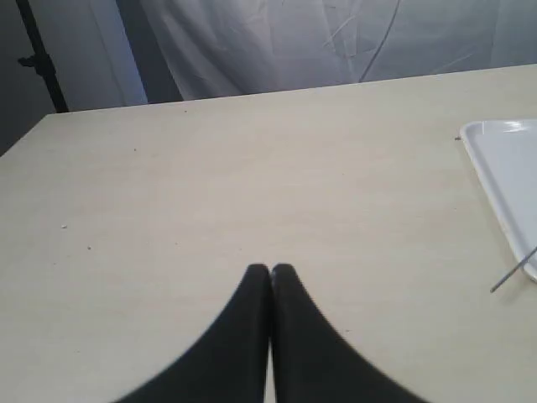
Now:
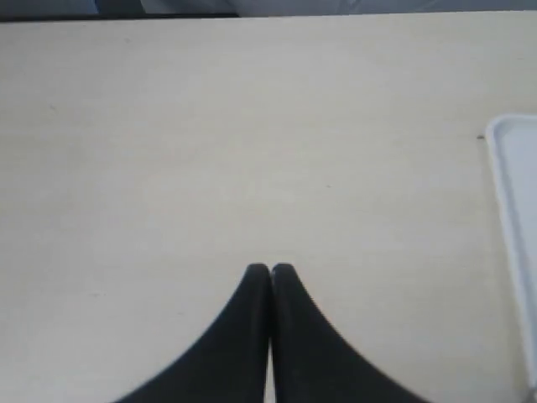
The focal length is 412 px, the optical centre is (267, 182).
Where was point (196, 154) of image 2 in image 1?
[242, 167]
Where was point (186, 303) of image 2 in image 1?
[240, 244]
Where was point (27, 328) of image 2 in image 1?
[126, 265]
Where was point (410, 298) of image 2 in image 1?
[411, 229]
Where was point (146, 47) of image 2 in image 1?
[202, 117]
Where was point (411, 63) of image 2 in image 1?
[399, 106]
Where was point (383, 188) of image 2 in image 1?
[384, 172]
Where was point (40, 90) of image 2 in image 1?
[129, 145]
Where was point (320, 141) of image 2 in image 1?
[333, 152]
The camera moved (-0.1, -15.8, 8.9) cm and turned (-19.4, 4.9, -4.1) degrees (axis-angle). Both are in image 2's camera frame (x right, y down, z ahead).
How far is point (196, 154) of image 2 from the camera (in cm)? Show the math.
Same point in image 1: (242, 167)
Lens distortion: small
Without the rotation = (242, 167) rotated by (19.4, -4.9, 4.1) degrees = (209, 16)
Disparity in y = 16 − 154 = -138 px
Pixels from centre = 16 − 182 = -166 px
Depth = (focal length × move down − pixels from centre × move ahead) ÷ disparity = (412 × (-15.8) − (-166) × 8.9) ÷ (-138) = (-6509.6 − (-1477.4)) ÷ (-138) = -5032.2 ÷ (-138) = 36.5 cm
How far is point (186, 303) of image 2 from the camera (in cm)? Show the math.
Same point in image 1: (240, 244)
Lens distortion: small
Without the rotation = (240, 244) rotated by (19.4, -4.9, 4.1) degrees = (204, 100)
Disparity in y = 100 − 303 = -203 px
Pixels from centre = 100 − 182 = -82 px
Depth = (focal length × move down − pixels from centre × move ahead) ÷ disparity = (412 × (-15.8) − (-82) × 8.9) ÷ (-203) = (-6509.6 − (-729.8)) ÷ (-203) = -5779.8 ÷ (-203) = 28.5 cm
